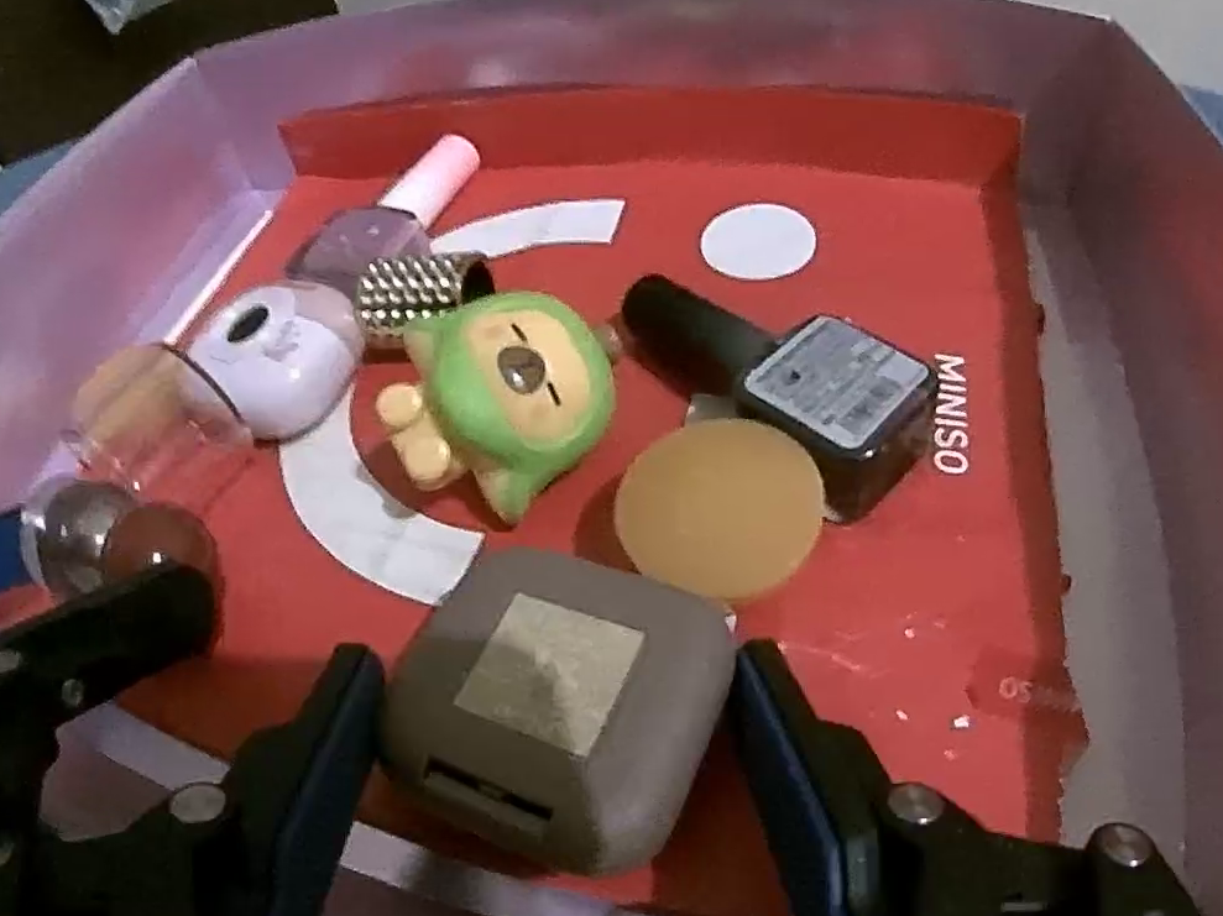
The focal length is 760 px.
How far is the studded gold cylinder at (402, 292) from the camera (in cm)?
19.4
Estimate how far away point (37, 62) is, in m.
0.691
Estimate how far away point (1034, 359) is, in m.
0.154
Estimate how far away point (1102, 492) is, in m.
0.132
